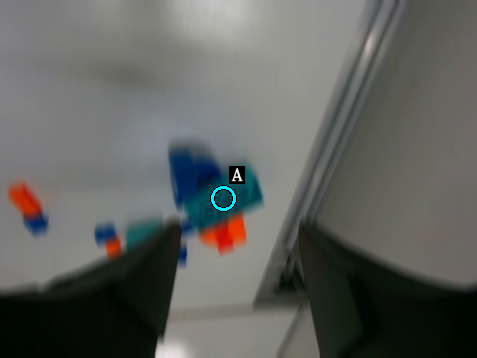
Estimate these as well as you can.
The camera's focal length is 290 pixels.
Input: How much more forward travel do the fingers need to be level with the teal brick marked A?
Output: roughly 0.067 meters
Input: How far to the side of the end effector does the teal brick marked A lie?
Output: left 0.013 meters
